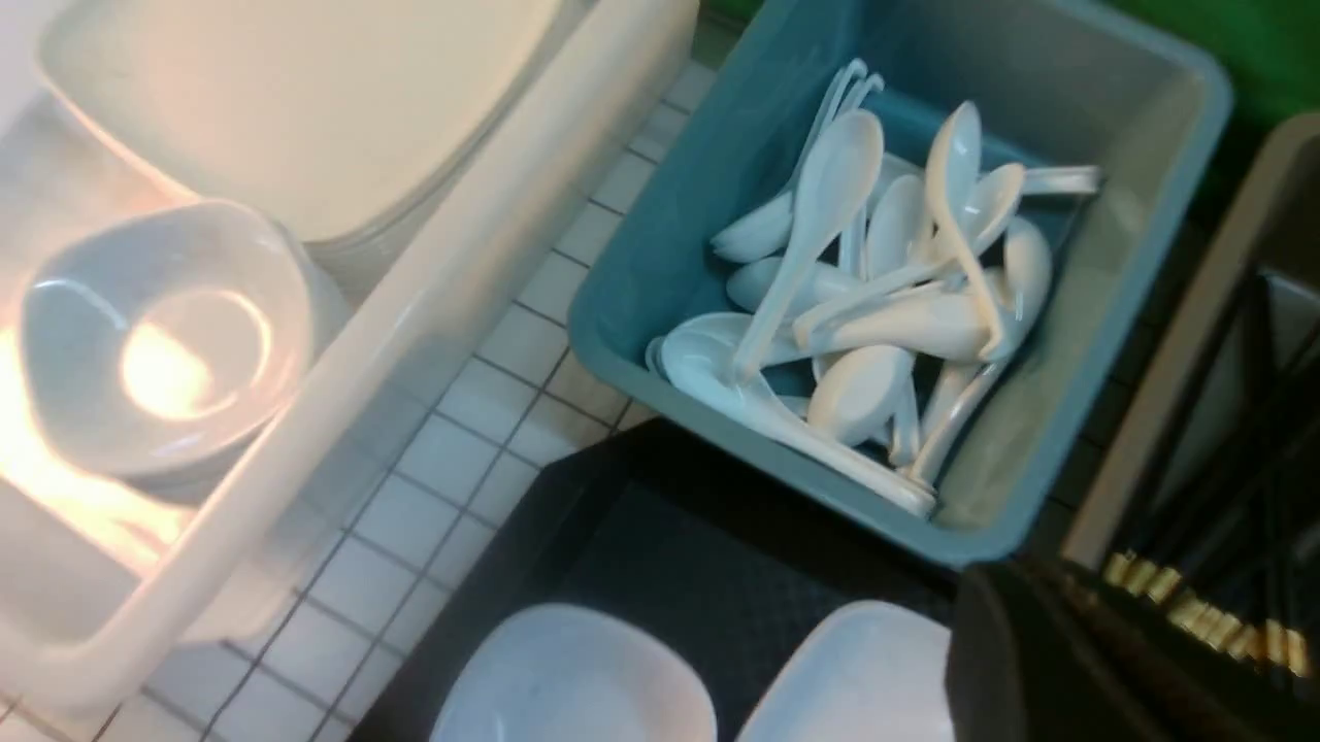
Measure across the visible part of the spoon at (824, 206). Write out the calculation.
Real size ≈ 14.4 cm
Opposite edges: (756, 371), (864, 111)
Apparent size = √((864 - 756)² + (371 - 111)²) = 282 px
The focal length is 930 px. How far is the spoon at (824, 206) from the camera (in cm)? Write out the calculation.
Distance from the camera = focal length · real size / apparent size = 930 · 14.4 / 282 = 47.5 cm
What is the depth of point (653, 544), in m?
0.469
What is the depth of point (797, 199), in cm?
47.7
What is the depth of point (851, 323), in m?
0.455
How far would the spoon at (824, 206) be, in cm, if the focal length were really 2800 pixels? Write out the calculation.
Distance from the camera = focal length · real size / apparent size = 2800 · 14.4 / 282 = 143.0 cm
